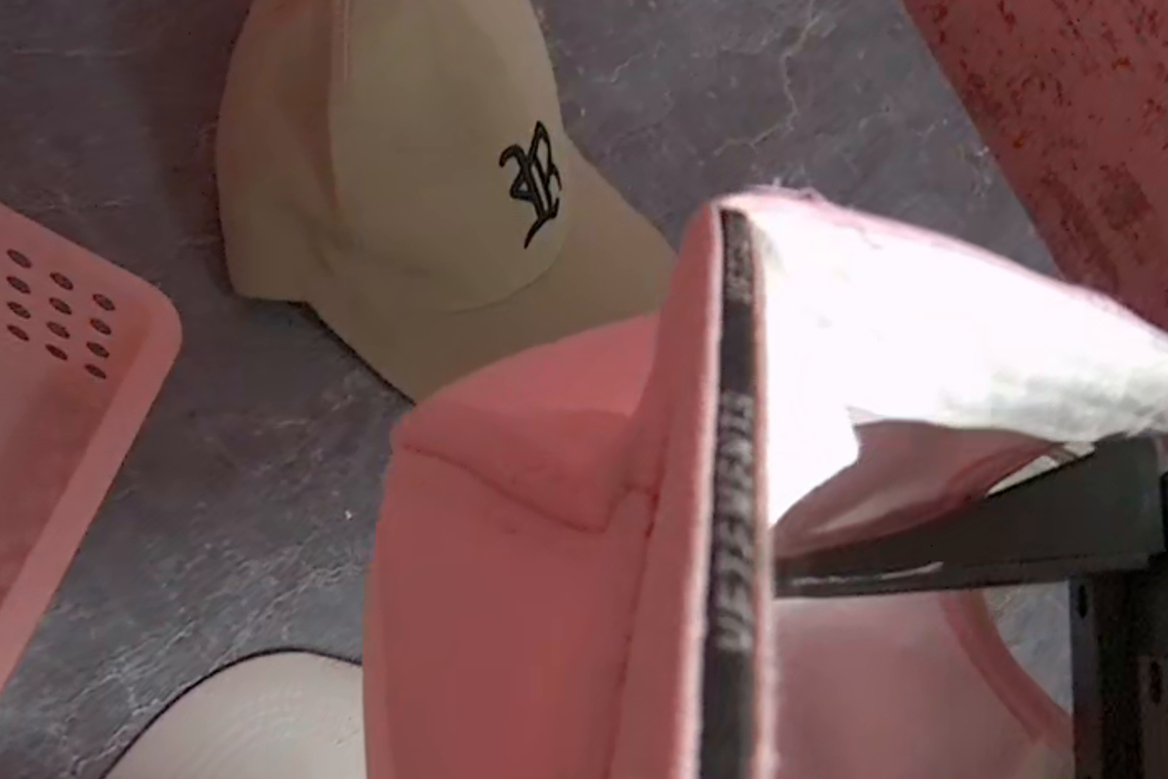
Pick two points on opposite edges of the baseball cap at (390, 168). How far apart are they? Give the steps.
Physical size: about 16.1 cm
Opposite edges: (226, 259), (556, 78)
Size in the image = sqrt((556 - 226)^2 + (259 - 78)^2) = 376 px
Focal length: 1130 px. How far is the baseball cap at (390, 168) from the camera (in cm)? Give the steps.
Distance from the camera = focal length * physical size / size in the image = 1130 * 16.1 / 376 = 48.4 cm
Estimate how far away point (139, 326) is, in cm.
39.8
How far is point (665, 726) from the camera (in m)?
0.070
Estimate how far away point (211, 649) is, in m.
0.440
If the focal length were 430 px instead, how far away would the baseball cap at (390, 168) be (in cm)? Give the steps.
Distance from the camera = focal length * physical size / size in the image = 430 * 16.1 / 376 = 18.4 cm
